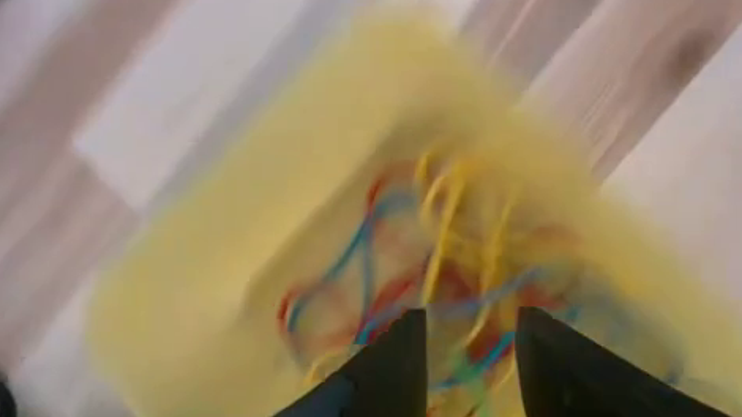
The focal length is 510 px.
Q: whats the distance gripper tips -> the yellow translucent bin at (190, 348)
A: 14.3 cm
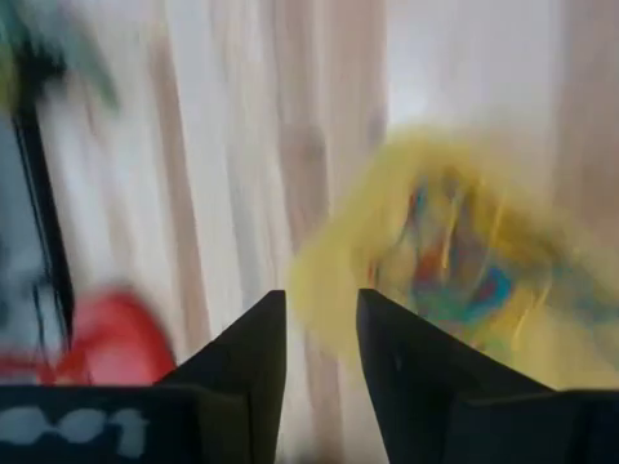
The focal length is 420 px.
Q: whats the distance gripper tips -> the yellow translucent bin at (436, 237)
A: 16.8 cm
